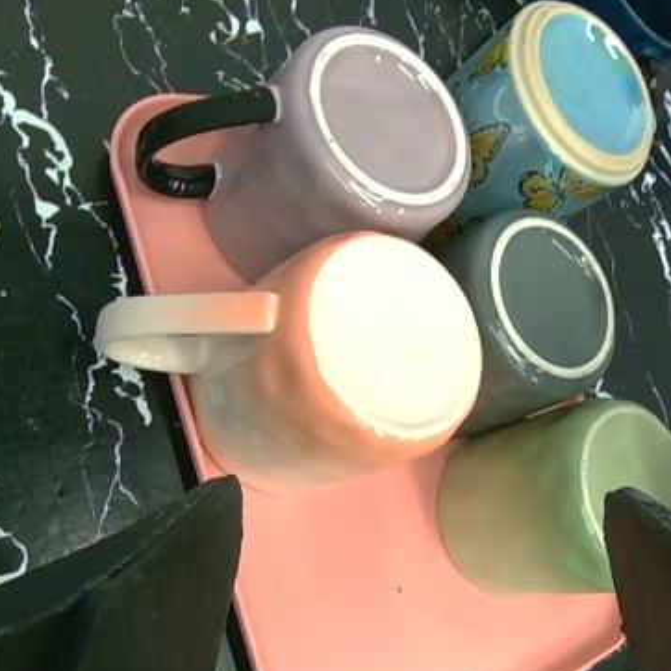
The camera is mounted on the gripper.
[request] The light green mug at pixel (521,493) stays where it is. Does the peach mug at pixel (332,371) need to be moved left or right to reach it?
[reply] right
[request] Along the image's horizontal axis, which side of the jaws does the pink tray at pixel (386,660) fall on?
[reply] left
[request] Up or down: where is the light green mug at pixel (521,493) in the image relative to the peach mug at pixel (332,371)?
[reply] down
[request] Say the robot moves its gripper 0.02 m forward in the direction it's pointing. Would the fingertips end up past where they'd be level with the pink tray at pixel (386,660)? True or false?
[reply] false
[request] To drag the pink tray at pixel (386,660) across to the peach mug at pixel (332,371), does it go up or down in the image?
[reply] up
